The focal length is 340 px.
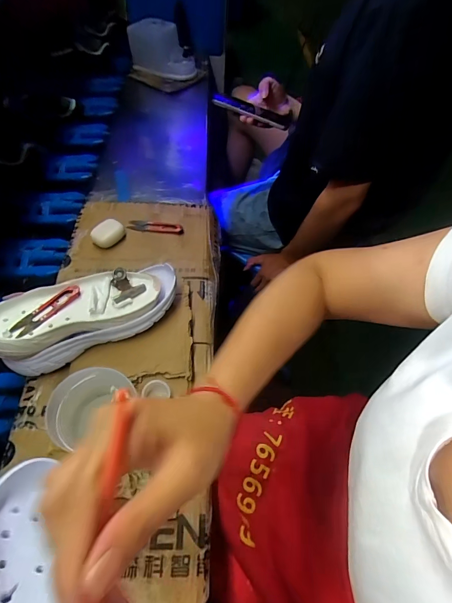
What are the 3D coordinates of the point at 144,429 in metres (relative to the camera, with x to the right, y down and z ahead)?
(-0.041, 0.064, 0.173)

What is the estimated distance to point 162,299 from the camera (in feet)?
1.669

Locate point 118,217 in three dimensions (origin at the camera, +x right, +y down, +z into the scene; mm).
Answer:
(-200, -157, 645)

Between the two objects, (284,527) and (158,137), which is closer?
(284,527)

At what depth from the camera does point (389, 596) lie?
0.211 metres

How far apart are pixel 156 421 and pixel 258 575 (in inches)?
13.44

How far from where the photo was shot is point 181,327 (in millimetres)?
515

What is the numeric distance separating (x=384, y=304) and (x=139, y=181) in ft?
2.060

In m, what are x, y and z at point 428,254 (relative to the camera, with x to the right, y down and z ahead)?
(0.161, -0.037, 0.272)

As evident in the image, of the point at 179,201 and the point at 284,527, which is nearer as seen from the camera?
the point at 284,527

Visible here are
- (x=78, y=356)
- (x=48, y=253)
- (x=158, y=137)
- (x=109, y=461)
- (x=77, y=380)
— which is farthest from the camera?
(x=158, y=137)

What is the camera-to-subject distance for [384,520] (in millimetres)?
238

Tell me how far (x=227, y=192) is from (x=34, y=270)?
50.0 centimetres

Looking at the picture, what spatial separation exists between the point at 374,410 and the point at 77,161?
2.876 feet

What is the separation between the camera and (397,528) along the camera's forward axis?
228 millimetres

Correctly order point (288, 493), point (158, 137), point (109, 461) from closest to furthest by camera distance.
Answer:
point (109, 461) → point (288, 493) → point (158, 137)

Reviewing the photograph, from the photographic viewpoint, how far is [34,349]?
0.435 metres

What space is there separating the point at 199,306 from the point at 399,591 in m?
0.412

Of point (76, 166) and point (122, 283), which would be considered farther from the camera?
point (76, 166)

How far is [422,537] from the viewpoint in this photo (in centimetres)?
21.5

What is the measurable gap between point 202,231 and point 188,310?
200 mm

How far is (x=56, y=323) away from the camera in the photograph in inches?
17.91

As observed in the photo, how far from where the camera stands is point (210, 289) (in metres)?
0.585
